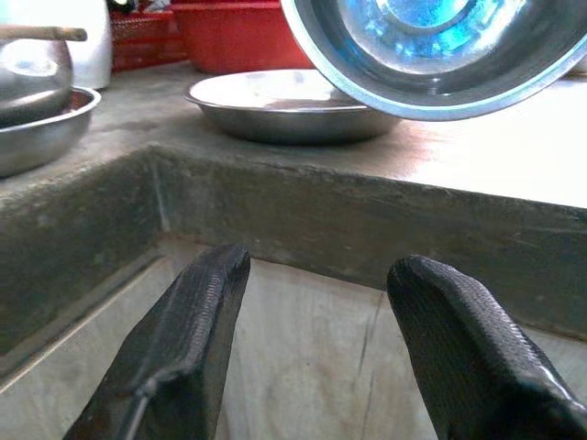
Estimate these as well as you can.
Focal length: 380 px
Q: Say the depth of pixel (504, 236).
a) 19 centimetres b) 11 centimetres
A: a
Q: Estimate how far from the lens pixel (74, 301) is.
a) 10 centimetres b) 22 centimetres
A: b
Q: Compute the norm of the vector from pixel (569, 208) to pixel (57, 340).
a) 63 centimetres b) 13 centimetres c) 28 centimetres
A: c
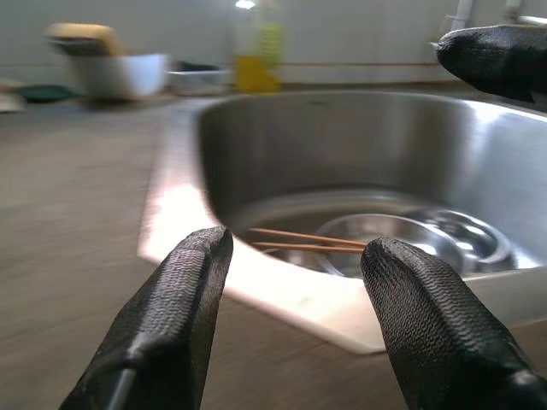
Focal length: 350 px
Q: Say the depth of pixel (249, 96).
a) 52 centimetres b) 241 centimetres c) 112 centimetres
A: a
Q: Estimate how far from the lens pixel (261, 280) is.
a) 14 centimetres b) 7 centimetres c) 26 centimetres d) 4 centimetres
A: a
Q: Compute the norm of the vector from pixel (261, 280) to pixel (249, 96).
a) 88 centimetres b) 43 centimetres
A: b
